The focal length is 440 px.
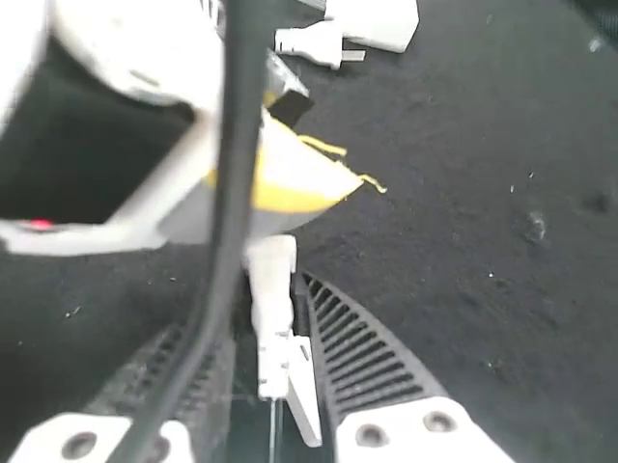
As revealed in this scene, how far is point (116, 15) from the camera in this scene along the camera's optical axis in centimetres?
6.5

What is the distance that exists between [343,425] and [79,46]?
0.07m

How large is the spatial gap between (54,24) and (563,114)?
322 millimetres

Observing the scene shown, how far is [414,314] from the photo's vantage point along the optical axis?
20.1 cm

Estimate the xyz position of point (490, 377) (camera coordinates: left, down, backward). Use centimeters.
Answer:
(-8.3, 6.8, -19.6)

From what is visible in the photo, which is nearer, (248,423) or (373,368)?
(373,368)

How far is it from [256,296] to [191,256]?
0.08 m

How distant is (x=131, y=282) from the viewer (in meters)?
0.18

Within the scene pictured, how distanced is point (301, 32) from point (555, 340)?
211 mm

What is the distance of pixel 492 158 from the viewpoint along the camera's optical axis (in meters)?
0.26

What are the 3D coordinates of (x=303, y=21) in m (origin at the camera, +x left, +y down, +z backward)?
(0.000, -0.125, -0.271)

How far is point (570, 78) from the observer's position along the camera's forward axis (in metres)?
0.32

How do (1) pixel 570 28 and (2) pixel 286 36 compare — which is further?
(1) pixel 570 28

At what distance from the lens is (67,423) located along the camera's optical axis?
0.244 ft

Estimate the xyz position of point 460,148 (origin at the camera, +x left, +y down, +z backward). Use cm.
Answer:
(-9.2, -4.5, -25.9)

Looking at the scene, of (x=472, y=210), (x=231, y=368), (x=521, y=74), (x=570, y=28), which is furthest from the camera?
(x=570, y=28)

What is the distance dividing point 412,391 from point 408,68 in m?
0.24

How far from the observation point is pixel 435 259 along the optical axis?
21.8 centimetres

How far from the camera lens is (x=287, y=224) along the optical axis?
0.12 m

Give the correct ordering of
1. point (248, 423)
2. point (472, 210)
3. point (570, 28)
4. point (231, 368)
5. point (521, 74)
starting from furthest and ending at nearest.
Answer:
point (570, 28), point (521, 74), point (472, 210), point (248, 423), point (231, 368)

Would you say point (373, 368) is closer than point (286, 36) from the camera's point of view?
Yes

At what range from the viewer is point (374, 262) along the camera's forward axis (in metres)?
0.21

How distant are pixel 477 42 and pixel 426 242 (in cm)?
17.5
